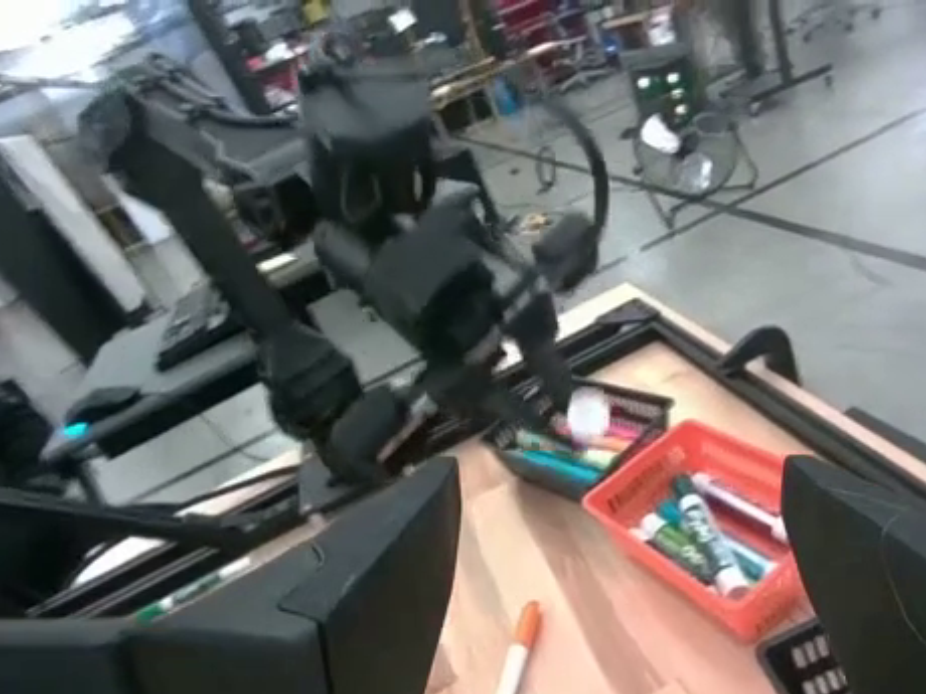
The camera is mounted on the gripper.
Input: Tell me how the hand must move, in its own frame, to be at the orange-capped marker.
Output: Left by 3.1 cm, then down by 27.6 cm, then forward by 27.5 cm
